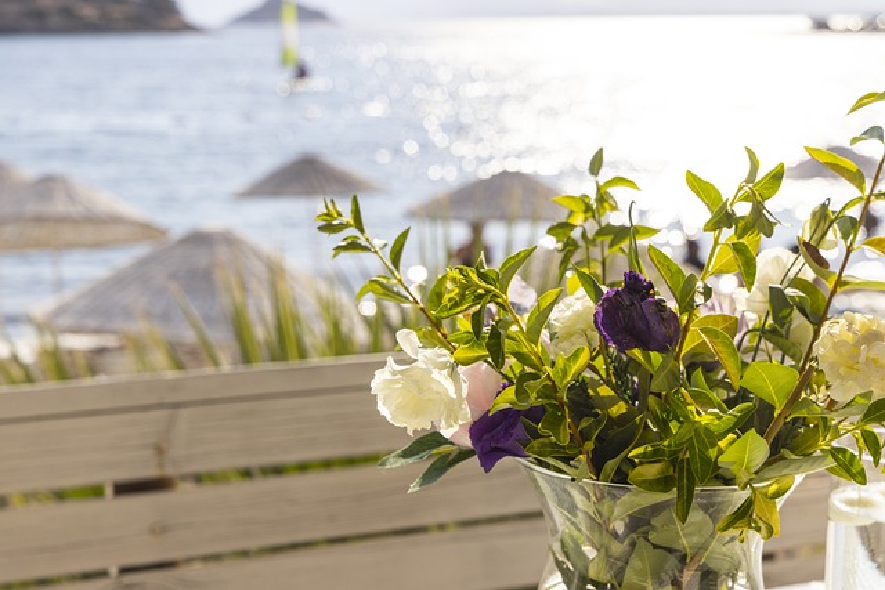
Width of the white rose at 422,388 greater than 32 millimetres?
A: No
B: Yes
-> B
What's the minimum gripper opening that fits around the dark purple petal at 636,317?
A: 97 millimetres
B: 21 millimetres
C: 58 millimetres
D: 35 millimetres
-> C
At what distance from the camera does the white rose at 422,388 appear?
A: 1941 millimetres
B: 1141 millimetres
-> B
